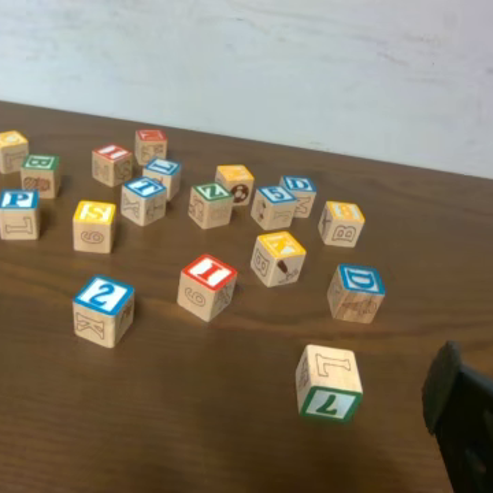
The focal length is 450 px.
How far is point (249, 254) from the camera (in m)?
0.390
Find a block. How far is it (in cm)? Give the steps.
Pixel: (106, 299)
Edge pixels: (93, 341), (112, 280)
Size in the image = √((112 - 93)² + (341 - 280)²) = 64 px
Actual size ≈ 4.1 cm
Depth = focal length · actual size / size in the image = 450 · 4.1 / 64 = 28.8 cm
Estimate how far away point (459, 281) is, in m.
0.396
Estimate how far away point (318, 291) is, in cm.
36.0
